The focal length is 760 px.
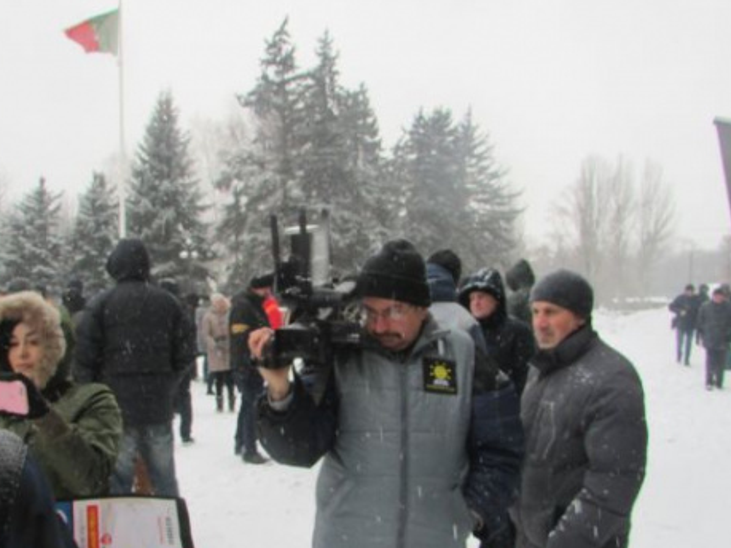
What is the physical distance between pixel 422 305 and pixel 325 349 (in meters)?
0.43

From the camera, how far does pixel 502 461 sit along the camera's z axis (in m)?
2.84

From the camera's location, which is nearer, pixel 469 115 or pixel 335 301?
pixel 335 301

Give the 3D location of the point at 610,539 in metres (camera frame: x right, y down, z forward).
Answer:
(0.97, 1.05, 3.00)

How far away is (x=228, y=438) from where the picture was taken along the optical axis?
10.2m

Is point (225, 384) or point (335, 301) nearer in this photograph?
point (335, 301)

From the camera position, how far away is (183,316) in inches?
238

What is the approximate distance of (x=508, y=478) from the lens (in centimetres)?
284

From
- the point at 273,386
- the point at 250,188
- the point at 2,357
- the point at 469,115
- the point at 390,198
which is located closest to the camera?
the point at 273,386

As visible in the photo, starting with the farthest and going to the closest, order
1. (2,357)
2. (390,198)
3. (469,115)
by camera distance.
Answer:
(469,115), (390,198), (2,357)

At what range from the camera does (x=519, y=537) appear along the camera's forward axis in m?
3.27

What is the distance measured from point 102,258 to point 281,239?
94.6ft

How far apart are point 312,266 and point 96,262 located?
2912cm

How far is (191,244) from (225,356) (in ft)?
58.8

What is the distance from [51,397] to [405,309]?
5.29 feet

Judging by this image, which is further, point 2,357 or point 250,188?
point 250,188

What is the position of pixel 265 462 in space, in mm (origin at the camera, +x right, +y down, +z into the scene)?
(-1168, 2197, 8700)

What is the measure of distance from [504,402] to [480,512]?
42 cm

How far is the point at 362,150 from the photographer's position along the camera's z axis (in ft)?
116

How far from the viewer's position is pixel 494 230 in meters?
40.9

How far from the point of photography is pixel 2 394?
2.46 metres

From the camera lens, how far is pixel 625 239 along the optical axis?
74.3 m

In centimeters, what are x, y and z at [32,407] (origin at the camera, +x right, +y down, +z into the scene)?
(-113, 45, 252)
